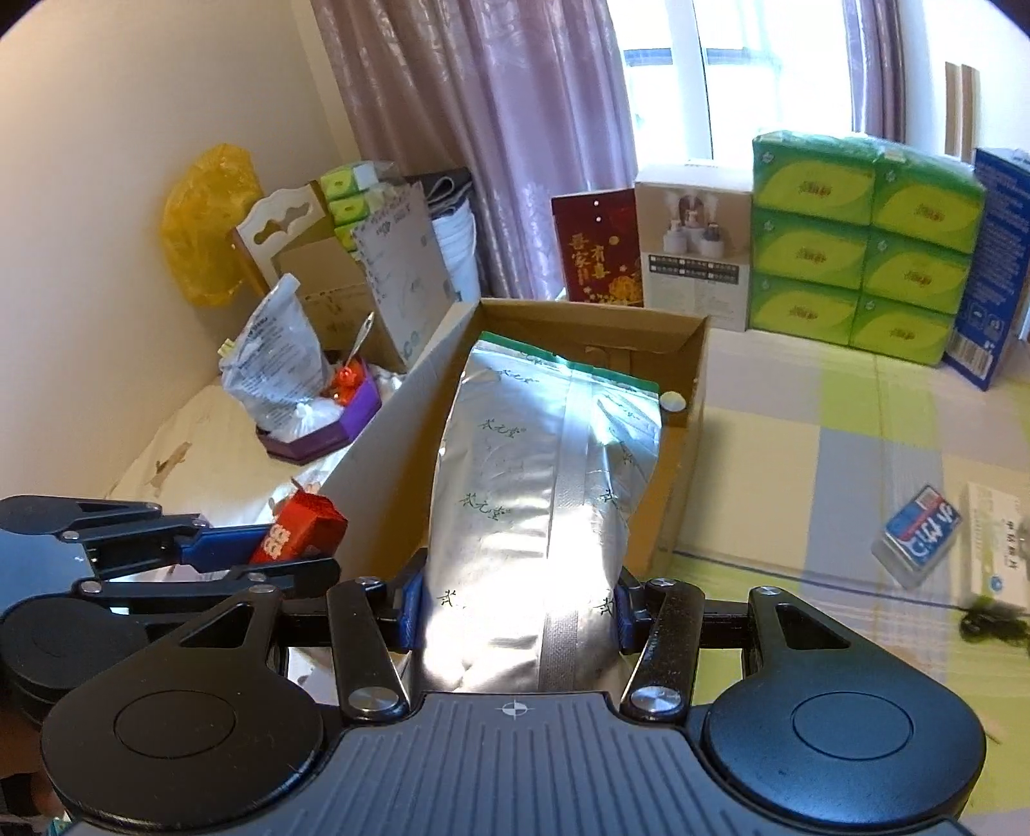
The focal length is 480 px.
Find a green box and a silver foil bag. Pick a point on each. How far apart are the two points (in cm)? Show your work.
Green box: at (803, 247), depth ≈ 41.1 cm
Silver foil bag: at (548, 448), depth ≈ 12.9 cm
Difference in the image plane ≈ 36.3 cm
Depth difference = 41.1 - 12.9 = 28.2 cm
Distance = √(difference in the image plane² + depth difference²) = √(36.3² + 28.2²) = 46.0 cm
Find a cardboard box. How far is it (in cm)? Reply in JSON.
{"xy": [692, 274], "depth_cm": 50.1}
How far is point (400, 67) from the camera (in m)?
1.236
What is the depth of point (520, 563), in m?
0.110
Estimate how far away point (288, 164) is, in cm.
141.5
